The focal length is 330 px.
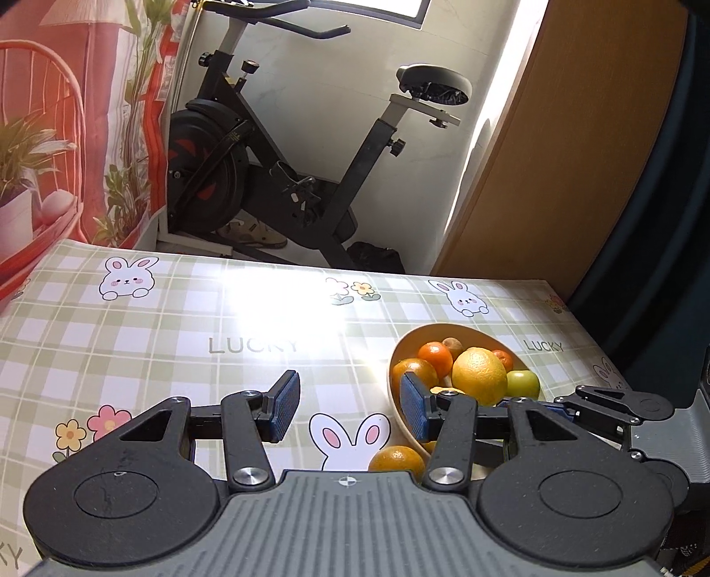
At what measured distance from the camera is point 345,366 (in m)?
0.315

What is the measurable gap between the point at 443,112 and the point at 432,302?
1.937ft

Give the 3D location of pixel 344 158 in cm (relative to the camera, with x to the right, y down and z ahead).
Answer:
(-1.6, -54.1, 119.3)

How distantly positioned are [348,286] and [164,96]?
0.849 m

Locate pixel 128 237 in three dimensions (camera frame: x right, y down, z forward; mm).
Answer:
(-574, -163, 717)

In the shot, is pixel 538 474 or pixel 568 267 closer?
pixel 538 474

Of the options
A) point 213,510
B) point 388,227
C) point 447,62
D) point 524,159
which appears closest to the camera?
point 213,510

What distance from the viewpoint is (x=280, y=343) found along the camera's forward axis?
1.033ft

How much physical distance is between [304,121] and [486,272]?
898 mm

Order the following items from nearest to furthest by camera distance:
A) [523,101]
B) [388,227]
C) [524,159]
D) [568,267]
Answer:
[523,101] → [524,159] → [568,267] → [388,227]

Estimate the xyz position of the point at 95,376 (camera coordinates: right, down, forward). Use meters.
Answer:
(-0.219, 0.066, 0.220)

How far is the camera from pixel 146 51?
49.4 cm

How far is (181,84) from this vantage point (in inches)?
39.49

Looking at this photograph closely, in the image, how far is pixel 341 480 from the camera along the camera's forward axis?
59 mm

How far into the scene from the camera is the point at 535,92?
1.372 feet

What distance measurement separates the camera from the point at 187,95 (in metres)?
1.032

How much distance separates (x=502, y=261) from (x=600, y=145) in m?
0.319

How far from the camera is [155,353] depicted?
26.1 cm

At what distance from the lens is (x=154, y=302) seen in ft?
1.003

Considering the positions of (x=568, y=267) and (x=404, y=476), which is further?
(x=568, y=267)

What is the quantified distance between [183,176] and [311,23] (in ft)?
2.315

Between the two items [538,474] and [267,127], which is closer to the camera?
[538,474]

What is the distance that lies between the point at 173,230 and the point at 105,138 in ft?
2.037
